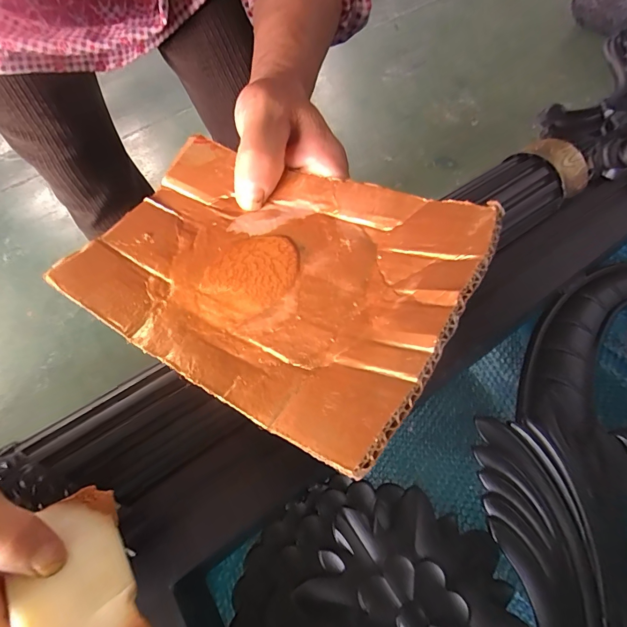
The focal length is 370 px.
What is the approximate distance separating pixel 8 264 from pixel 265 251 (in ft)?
4.032

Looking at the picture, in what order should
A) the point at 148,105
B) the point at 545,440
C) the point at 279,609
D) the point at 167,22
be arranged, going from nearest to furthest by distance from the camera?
the point at 279,609, the point at 545,440, the point at 167,22, the point at 148,105

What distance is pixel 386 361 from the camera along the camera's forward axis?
0.377 feet

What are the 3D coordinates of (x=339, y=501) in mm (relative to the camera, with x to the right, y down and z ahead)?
(20, 141, 274)

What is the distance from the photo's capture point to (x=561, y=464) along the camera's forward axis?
11.04 inches

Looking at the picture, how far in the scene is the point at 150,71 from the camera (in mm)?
1350

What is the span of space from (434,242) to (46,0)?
421mm

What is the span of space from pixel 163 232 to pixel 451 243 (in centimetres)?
13.8

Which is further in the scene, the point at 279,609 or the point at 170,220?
the point at 279,609

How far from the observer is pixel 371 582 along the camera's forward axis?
0.816ft

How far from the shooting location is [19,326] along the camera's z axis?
905 mm

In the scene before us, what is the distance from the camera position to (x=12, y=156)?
1316 millimetres

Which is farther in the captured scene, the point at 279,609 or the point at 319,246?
the point at 279,609

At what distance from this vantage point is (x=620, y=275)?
0.378 m

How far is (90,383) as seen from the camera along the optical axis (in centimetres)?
78.9

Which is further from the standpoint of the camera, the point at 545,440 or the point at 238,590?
the point at 545,440

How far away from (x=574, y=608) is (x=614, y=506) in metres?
0.076

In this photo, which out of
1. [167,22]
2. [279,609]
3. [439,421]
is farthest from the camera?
[439,421]

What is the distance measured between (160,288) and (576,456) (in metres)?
0.325

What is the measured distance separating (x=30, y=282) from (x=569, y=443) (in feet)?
4.013

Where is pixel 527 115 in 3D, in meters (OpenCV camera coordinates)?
(0.655, -0.606, 1.119)

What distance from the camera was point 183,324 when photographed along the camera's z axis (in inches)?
6.04

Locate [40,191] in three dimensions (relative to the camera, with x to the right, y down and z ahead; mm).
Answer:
(-872, -388, 1167)
